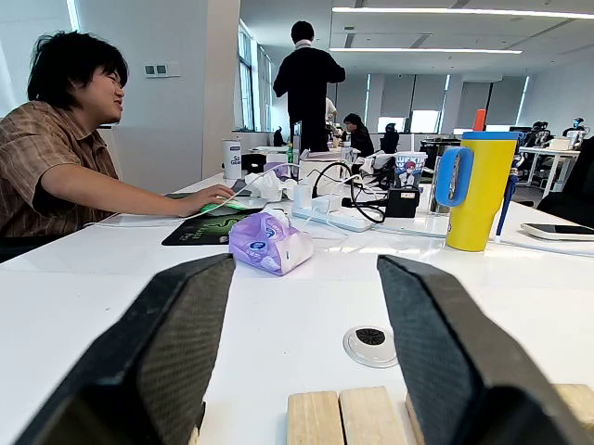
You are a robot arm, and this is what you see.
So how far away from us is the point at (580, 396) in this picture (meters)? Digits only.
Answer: 0.187
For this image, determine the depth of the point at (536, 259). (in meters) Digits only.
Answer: 0.469
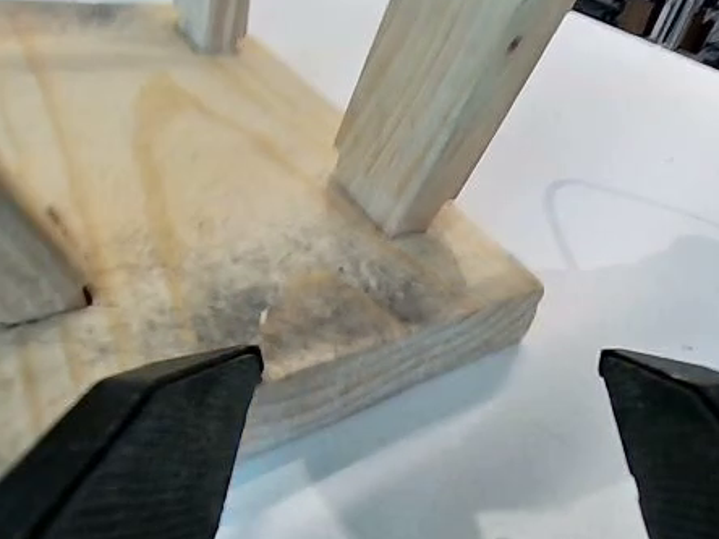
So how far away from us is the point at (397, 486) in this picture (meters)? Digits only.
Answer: 0.114
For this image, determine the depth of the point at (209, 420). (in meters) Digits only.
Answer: 0.082
